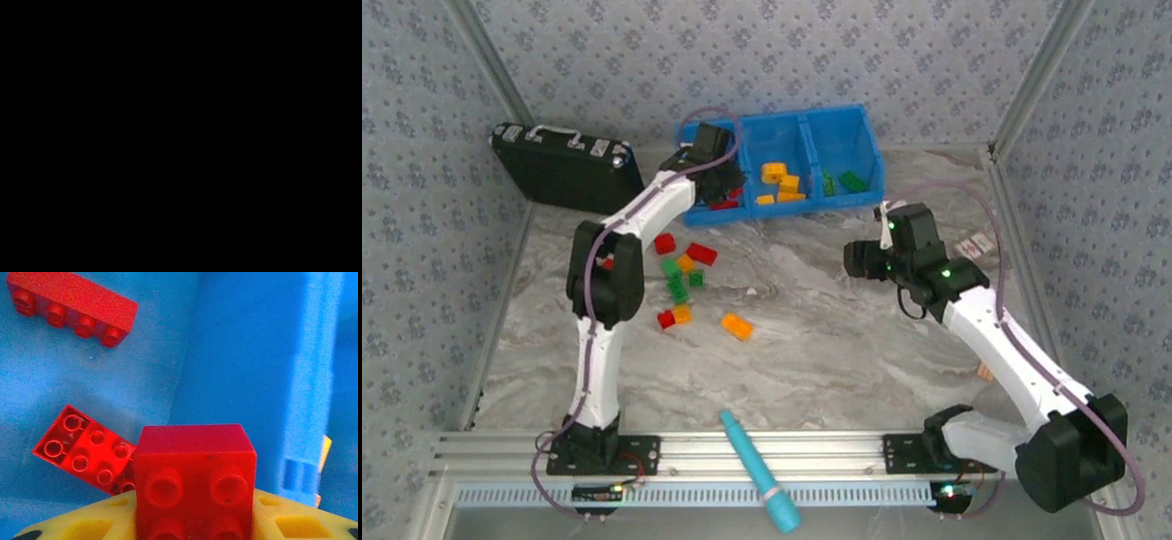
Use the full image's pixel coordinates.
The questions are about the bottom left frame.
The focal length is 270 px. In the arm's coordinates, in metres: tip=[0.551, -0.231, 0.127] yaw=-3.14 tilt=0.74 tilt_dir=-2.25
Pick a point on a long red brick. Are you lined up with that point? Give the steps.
Long red brick: at (71, 298)
Spot straight below the gripper: (192, 503)
Error right in the picture: about -0.038 m
Error up in the picture: about 0.096 m
Picture right, in the arm's axes = (cos(yaw), sin(yaw)) = (cos(-3.14), sin(-3.14)) = (-1.000, -0.002)
Picture up, in the arm's axes = (-sin(yaw), cos(yaw)) = (0.002, -1.000)
Move = error right * picture right + error up * picture up = -0.038 * (-1.000, -0.002) + 0.096 * (0.002, -1.000) = (0.038, -0.096) m
Target = tip + move = (0.551, -0.231) + (0.038, -0.096) = (0.589, -0.327) m
Distance to move = sqrt(0.038^2 + (-0.096)^2) = 0.103 m
Lined up (within 0.02 m)? 0.103 >= 0.02, so no
